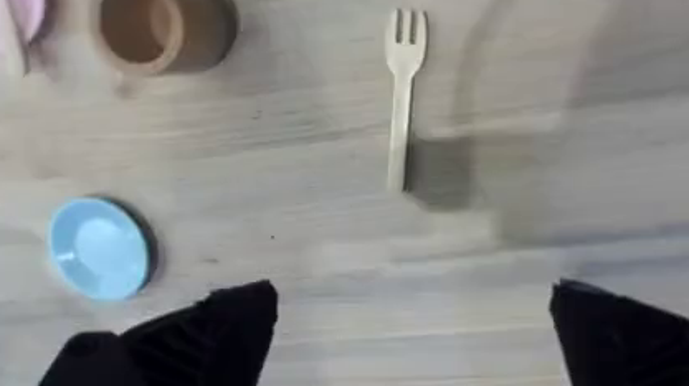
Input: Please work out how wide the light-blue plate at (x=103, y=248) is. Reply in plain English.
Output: I'd put it at 3.2 inches.
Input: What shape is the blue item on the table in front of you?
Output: Round
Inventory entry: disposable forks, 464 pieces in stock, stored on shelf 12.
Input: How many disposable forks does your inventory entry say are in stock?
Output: The entry lists 464 pieces in stock.
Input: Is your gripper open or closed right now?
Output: It's open
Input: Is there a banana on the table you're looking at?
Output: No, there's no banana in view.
